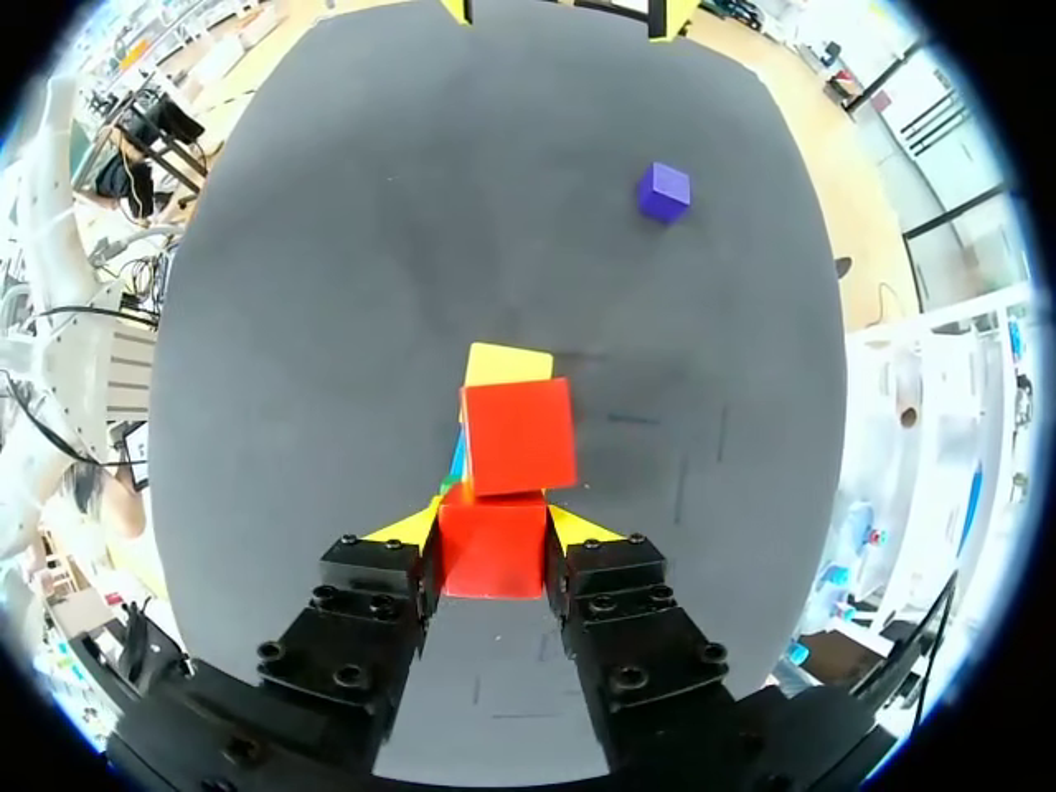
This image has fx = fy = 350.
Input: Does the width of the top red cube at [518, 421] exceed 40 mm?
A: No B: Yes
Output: A
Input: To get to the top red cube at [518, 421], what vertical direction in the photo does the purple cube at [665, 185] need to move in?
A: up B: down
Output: B
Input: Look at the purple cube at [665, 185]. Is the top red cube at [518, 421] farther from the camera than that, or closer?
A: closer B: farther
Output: A
